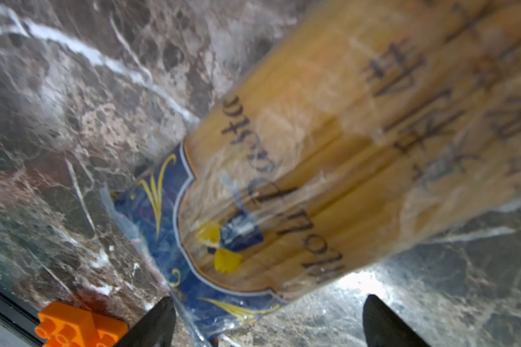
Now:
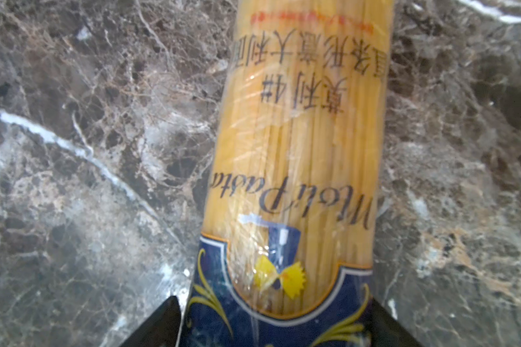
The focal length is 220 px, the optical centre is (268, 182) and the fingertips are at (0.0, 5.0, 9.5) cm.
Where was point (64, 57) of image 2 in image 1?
out of view
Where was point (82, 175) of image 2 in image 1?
[147, 108]
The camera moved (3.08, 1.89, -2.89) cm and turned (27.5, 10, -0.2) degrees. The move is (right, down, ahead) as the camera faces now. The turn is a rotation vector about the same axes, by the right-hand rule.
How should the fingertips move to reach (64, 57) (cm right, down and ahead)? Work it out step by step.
In image 1: out of view, so can't triangulate
Depth by eye ≈ 12.9 cm
Right of the camera ≈ -12.0 cm
Down from the camera ≈ -6.9 cm
Offset = (right, down, depth) - fingertips = (-12.0, -6.9, 12.9) - (0.0, 5.0, 9.5) = (-12.0, -11.9, 3.4) cm
Would the fingertips close on that exact spot? no
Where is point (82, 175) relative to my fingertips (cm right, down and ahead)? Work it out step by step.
In image 1: (147, 108)
Lens distortion: small, but non-square pixels can throw off triangulation
Depth by eye ≈ 12.0 cm
Right of the camera = (x - centre x) × depth / focal length = (82 - 268) × 12.0 / 220 = -10.1 cm
Down from the camera = (y - centre y) × depth / focal length = (175 - 182) × 12.0 / 220 = -0.4 cm
Offset = (right, down, depth) - fingertips = (-10.1, -0.4, 12.0) - (0.0, 5.0, 9.5) = (-10.1, -5.4, 2.5) cm
Would the fingertips close on that exact spot? no
